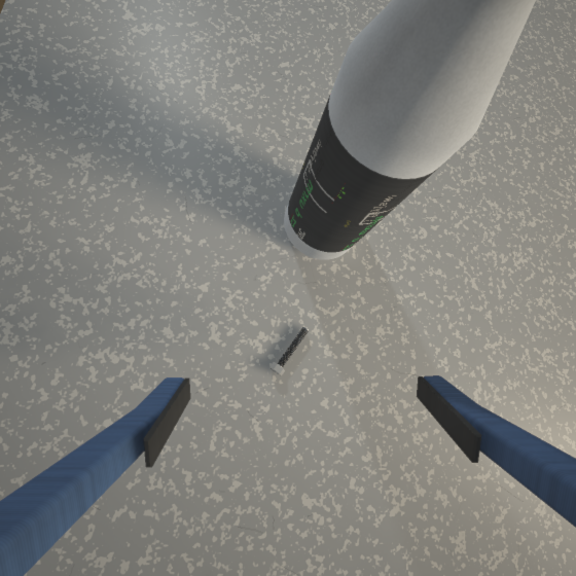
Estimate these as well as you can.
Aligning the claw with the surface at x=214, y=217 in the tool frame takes 55 millimetres to the left and 77 millimetres up.
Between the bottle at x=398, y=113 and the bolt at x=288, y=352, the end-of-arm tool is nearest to the bolt.
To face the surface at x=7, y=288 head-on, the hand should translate 163 millimetres to the left and 36 millimetres up.
